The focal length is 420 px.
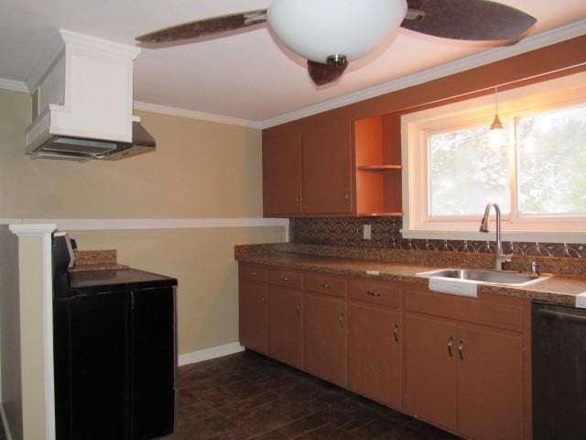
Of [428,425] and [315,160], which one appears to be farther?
[315,160]

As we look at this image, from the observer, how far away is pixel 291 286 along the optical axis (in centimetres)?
330

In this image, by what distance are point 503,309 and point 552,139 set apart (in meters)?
1.17

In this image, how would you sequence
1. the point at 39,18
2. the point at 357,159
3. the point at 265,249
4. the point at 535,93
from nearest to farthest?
the point at 39,18 < the point at 535,93 < the point at 357,159 < the point at 265,249

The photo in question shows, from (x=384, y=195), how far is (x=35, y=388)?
262 centimetres

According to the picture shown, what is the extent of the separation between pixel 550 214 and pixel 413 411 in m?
1.44

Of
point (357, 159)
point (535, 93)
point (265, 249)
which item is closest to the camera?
point (535, 93)

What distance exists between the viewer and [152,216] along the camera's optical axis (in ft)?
11.3

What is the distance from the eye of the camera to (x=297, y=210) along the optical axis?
12.3ft

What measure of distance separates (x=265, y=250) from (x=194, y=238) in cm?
73

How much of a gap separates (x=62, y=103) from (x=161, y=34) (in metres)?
1.23

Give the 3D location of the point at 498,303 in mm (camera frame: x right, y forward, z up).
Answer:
(1010, 2055, -412)

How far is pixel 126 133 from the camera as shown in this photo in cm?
238

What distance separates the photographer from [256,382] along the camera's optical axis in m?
3.20

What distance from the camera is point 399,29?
84.4 inches

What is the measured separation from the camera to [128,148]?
2.60 meters

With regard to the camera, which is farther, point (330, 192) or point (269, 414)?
point (330, 192)

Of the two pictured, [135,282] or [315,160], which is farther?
[315,160]

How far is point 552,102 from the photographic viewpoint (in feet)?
8.11

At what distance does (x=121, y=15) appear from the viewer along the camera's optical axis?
6.46ft

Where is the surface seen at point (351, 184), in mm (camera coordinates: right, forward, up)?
(451, 3242, 273)

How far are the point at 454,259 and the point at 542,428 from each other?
117 centimetres

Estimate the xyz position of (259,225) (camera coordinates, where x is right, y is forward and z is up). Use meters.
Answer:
(-0.33, 4.14, -0.05)
